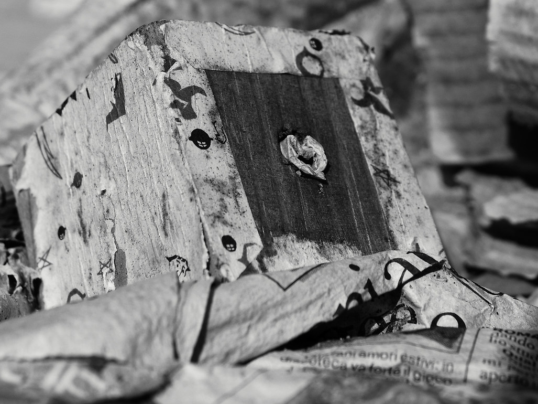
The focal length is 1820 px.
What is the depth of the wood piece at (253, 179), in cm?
46.4
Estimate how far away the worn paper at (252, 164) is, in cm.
46.4
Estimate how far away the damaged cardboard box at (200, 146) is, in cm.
46.4
